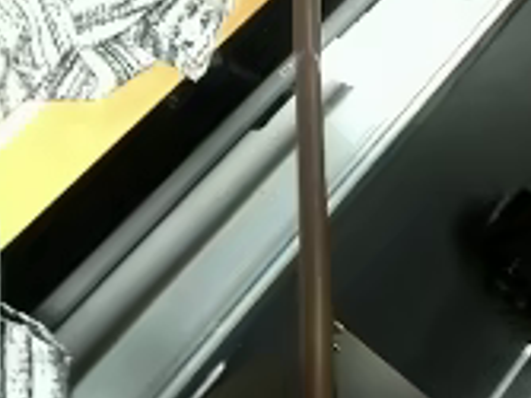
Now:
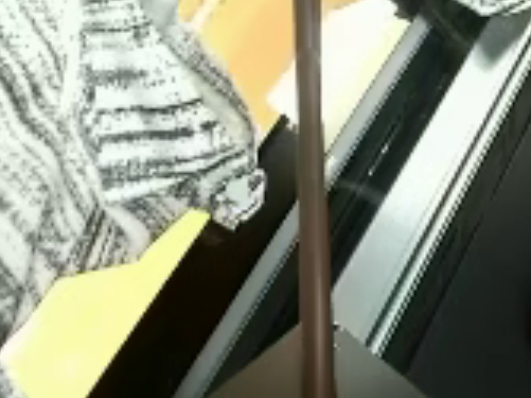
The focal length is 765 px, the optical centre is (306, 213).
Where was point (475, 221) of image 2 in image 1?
[420, 121]
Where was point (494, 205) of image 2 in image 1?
[441, 111]
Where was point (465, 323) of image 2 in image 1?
[393, 208]
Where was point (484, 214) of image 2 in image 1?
[430, 117]
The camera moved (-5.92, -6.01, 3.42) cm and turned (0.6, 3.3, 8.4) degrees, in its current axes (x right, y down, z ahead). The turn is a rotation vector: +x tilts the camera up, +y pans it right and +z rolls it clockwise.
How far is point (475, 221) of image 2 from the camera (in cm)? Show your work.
Match in image 1: (420, 121)
Lens distortion: small
Without the rotation = (420, 121) rotated by (-0.6, -3.3, -8.4) degrees = (361, 117)
Disparity in x = 361 - 475 = -114 px
Pixels from centre = 361 - 306 = 55 px
Depth = (focal length · move right - pixels from centre · move ahead) / disparity = (765 · (-5.92) - 55 · 3.42) / (-114) = (-4528.8 - 188.1) / (-114) = -4716.9 / (-114) = 41.4 cm
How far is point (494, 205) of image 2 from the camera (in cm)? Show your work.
Match in image 1: (441, 111)
Lens distortion: small
Without the rotation = (441, 111) rotated by (-0.6, -3.3, -8.4) degrees = (380, 105)
Disparity in x = 380 - 494 = -114 px
Pixels from centre = 380 - 306 = 74 px
Depth = (focal length · move right - pixels from centre · move ahead) / disparity = (765 · (-5.92) - 74 · 3.42) / (-114) = (-4528.8 - 253.08) / (-114) = -4781.88 / (-114) = 41.9 cm
